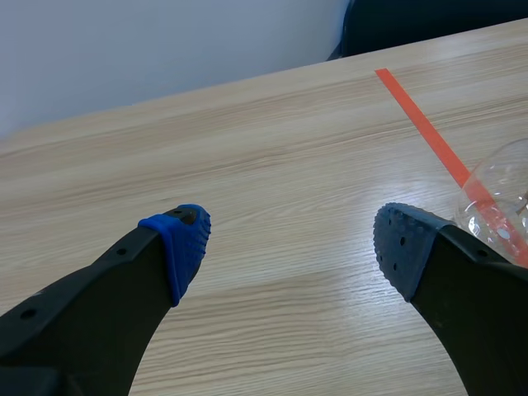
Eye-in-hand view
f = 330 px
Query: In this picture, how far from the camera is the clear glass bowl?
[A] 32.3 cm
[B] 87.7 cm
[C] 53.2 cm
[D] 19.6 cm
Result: A
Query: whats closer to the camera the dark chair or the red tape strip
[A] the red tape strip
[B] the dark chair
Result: A
